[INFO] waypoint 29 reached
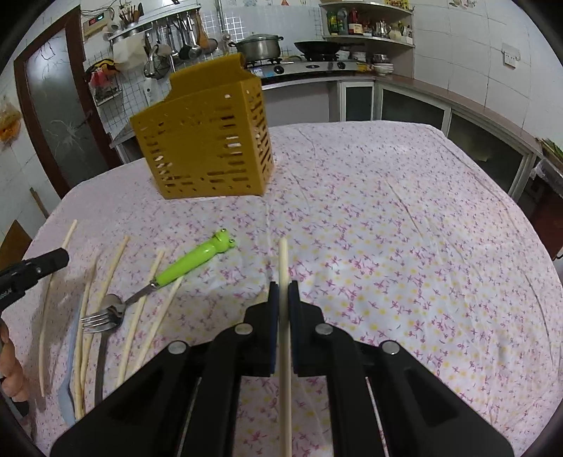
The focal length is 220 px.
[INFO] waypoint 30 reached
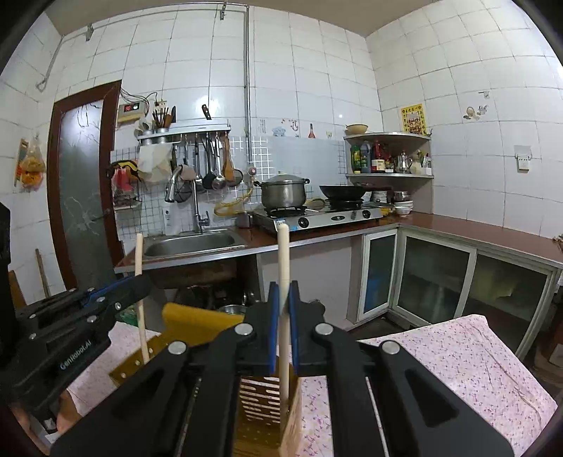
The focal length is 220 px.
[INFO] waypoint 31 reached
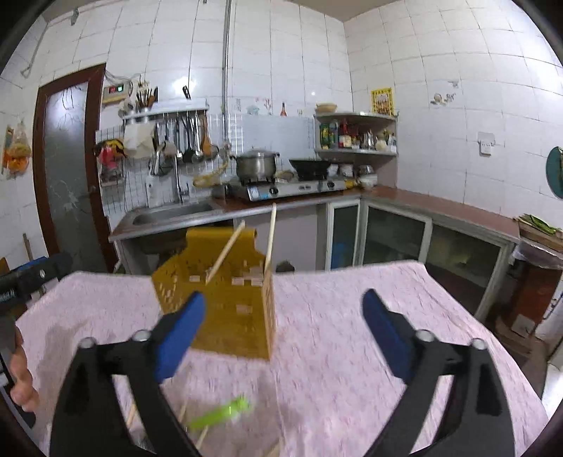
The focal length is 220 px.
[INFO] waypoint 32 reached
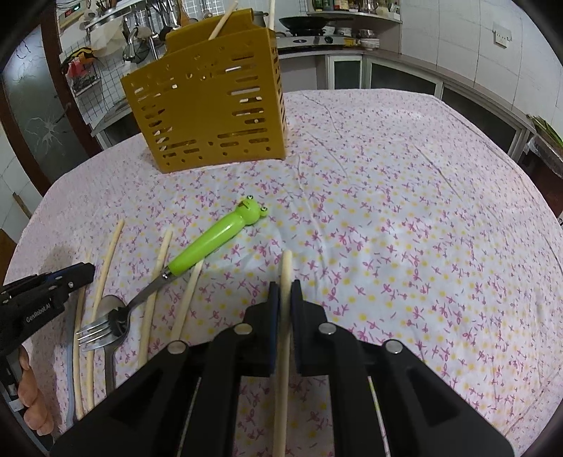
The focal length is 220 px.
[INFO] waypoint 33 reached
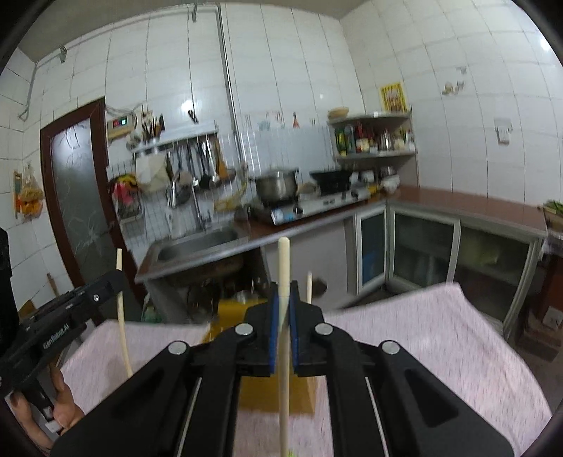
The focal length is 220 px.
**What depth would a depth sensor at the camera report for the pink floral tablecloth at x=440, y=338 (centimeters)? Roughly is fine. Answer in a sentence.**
From the lens, the pink floral tablecloth at x=440, y=338 is about 29 cm away.

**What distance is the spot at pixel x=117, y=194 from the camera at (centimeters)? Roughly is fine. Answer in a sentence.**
Relative to the camera, the spot at pixel x=117, y=194 sits at a depth of 110 cm.

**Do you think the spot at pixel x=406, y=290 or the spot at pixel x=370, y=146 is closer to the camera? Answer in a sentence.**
Measured from the camera, the closer of the spot at pixel x=406, y=290 and the spot at pixel x=370, y=146 is the spot at pixel x=406, y=290.

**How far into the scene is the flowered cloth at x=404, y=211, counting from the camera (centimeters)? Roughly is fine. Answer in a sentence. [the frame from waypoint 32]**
By my estimate, the flowered cloth at x=404, y=211 is 15 cm from the camera.

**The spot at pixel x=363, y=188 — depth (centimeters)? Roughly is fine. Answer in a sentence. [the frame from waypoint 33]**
The range from the camera to the spot at pixel x=363, y=188 is 134 cm.

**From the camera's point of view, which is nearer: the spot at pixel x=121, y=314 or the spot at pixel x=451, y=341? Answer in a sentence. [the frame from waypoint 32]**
Weighing the spot at pixel x=121, y=314 against the spot at pixel x=451, y=341 for camera distance, the nearer is the spot at pixel x=451, y=341.

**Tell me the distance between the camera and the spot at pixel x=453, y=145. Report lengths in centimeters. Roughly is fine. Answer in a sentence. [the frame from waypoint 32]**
Measured from the camera, the spot at pixel x=453, y=145 is 20 cm away.

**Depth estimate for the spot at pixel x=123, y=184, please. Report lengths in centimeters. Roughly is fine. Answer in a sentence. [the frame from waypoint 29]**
The depth at the spot at pixel x=123, y=184 is 34 cm.

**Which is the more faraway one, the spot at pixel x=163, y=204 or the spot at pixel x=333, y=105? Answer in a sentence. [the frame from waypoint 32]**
Checking the spot at pixel x=163, y=204 against the spot at pixel x=333, y=105, the farther from the camera turns out to be the spot at pixel x=333, y=105.

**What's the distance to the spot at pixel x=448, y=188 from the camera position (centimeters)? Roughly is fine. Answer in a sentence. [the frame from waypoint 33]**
The distance from the camera to the spot at pixel x=448, y=188 comes out to 132 cm.

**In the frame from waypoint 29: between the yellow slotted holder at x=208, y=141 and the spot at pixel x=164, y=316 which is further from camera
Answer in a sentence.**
Between the yellow slotted holder at x=208, y=141 and the spot at pixel x=164, y=316, the one lying at greater depth is the yellow slotted holder at x=208, y=141.

